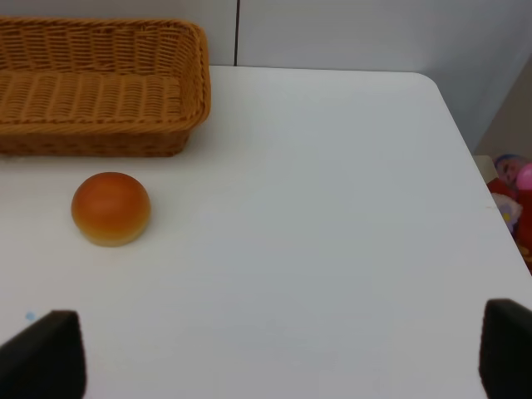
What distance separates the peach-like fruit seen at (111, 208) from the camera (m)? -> 0.42 meters
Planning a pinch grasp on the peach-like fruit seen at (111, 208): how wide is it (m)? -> 0.07 meters
